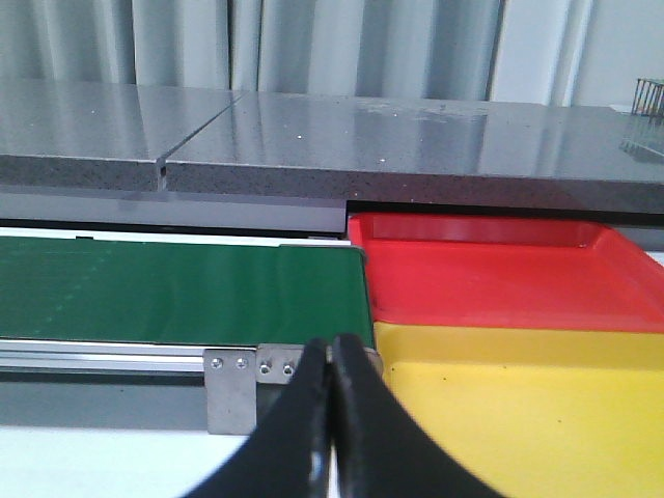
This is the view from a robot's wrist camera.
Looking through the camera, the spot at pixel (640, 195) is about 61 cm away.
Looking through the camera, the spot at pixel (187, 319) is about 35 cm away.
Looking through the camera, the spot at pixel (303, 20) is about 119 cm away.
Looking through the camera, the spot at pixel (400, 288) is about 54 cm away.
